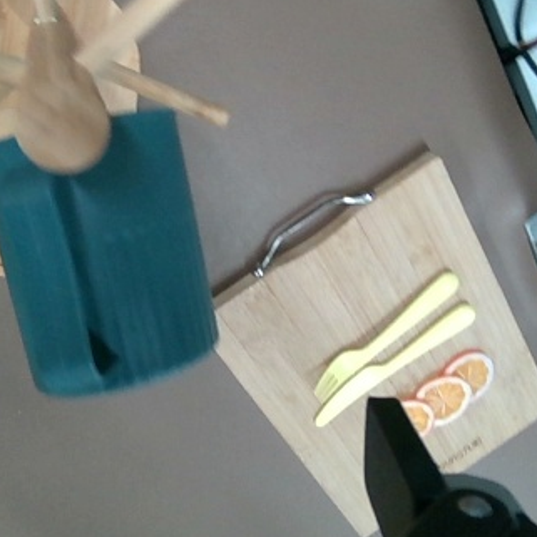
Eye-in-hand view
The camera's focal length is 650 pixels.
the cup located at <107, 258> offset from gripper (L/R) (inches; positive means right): -1
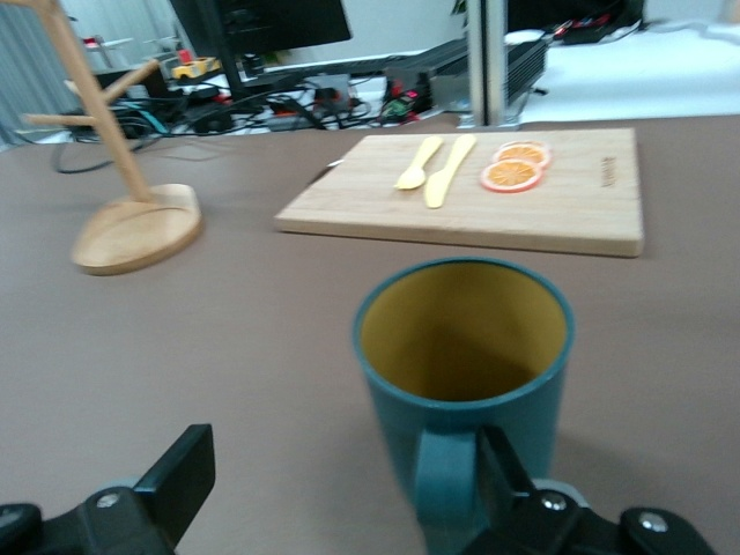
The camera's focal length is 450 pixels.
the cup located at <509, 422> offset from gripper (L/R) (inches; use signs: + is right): 2
